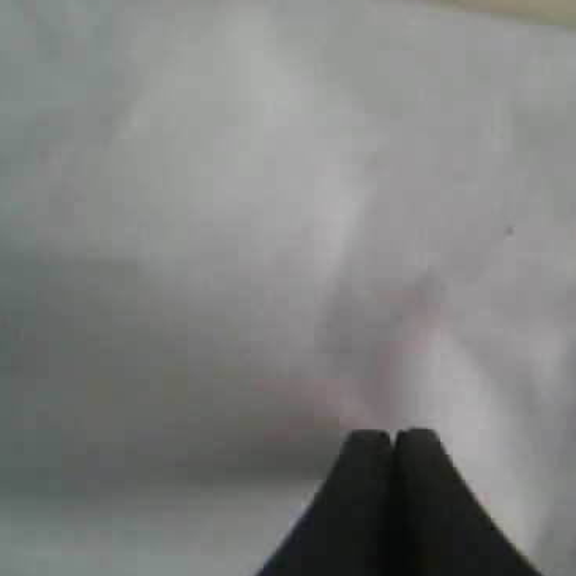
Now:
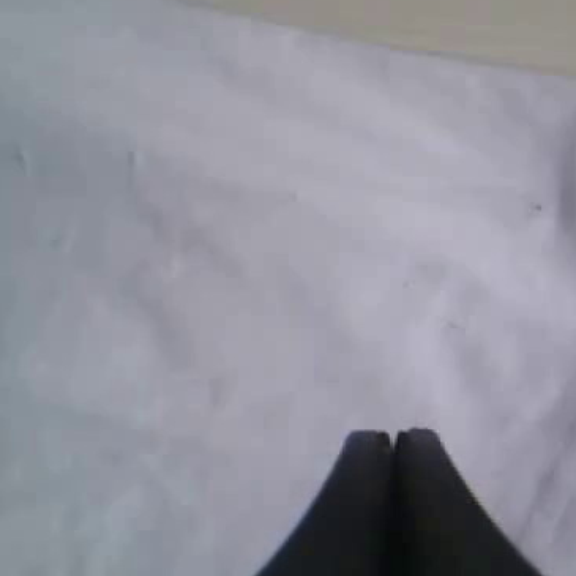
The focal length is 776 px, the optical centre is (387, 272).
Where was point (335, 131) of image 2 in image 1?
[553, 136]
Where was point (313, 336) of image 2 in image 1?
[489, 452]
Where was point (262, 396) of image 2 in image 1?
hidden
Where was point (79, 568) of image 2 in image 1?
out of view
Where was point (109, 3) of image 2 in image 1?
out of view
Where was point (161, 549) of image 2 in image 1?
out of view
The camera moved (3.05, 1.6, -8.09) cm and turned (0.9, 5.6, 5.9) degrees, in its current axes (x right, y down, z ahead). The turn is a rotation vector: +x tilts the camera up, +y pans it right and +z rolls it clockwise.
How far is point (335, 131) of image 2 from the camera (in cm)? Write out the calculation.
In image 1: (553, 136)
Lens distortion: small
Corrected for the turn = (553, 136) rotated by (-0.9, -5.6, -5.9) degrees = (461, 138)
Parallax in x = 461 − 335 = 126 px
Pixels from centre = 461 − 387 = 74 px
Depth = (focal length × move right − pixels from centre × move ahead) ÷ parallax = (776 × 3.05 − 74 × (-8.09)) ÷ 126 = (2366.8 − (-598.66)) ÷ 126 = 2965.46 ÷ 126 = 23.5 cm
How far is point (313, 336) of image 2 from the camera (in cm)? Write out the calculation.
In image 1: (489, 452)
Lens distortion: small
Corrected for the turn = (489, 452) rotated by (-0.9, -5.6, -5.9) degrees = (431, 456)
Parallax in y = 456 − 336 = 120 px
Pixels from centre = 456 − 272 = 184 px
Depth = (focal length × move down − pixels from centre × move ahead) ÷ parallax = (776 × 1.6 − 184 × (-8.09)) ÷ 120 = (1241.6 − (-1488.56)) ÷ 120 = 2730.16 ÷ 120 = 22.8 cm
